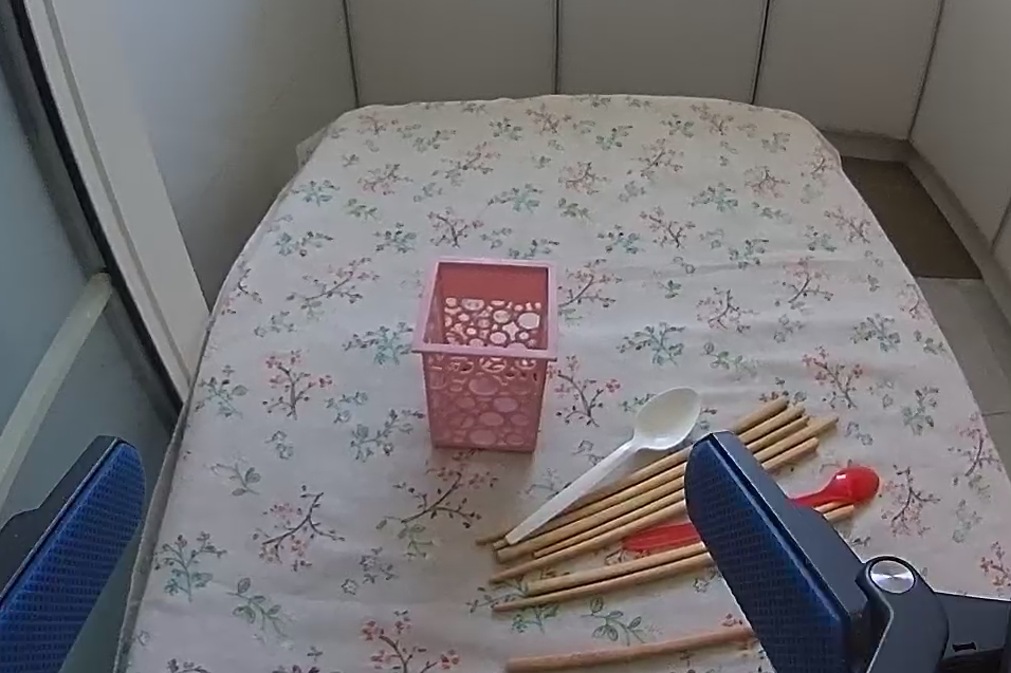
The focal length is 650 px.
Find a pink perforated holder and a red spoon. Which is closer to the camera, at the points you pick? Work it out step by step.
Pink perforated holder: pixel (486, 319), depth ≈ 42.1 cm
Red spoon: pixel (850, 486), depth ≈ 34.3 cm
Depths: 34.3 < 42.1
Closer to the camera: red spoon
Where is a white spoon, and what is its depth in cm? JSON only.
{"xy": [663, 424], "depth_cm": 40.0}
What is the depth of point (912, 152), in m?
1.135
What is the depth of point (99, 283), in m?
0.367
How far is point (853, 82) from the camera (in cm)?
108.0
